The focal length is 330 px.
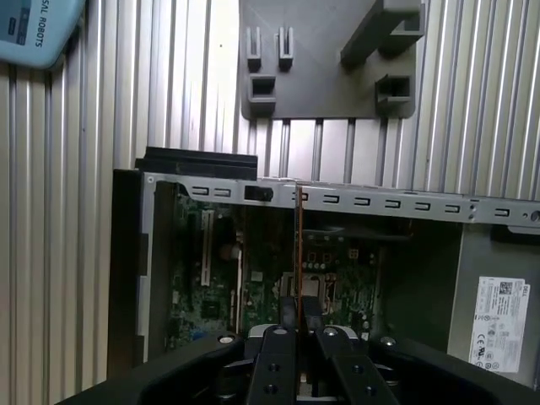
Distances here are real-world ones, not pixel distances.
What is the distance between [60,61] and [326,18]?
1.014 ft

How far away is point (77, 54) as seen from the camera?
1.238 ft

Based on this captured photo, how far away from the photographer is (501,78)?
400mm

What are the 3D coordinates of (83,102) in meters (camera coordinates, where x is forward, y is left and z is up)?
(0.384, 0.218, 0.120)

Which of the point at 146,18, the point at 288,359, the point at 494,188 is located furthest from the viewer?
the point at 494,188

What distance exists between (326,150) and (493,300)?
0.739ft

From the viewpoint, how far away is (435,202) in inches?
9.33

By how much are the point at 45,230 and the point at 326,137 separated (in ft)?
1.163

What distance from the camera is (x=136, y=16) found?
37.7 centimetres

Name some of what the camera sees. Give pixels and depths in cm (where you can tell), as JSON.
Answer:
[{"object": "green motherboard", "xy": [253, 279], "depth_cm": 39.7}, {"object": "ram", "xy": [299, 245]}]

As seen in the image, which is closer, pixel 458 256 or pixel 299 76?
pixel 458 256

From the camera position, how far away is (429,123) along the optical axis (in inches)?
15.81

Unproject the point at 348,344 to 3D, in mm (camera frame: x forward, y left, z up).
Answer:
(113, -27, -47)

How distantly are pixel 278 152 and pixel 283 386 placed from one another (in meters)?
0.332

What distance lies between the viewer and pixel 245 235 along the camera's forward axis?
15.35 inches

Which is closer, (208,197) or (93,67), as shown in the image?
(208,197)

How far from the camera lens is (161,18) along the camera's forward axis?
0.378 metres

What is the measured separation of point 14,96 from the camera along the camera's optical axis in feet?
1.252
